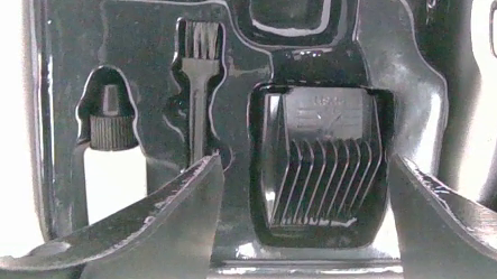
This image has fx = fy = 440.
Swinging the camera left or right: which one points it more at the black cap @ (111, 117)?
left
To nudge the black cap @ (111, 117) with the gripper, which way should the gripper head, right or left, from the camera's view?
left
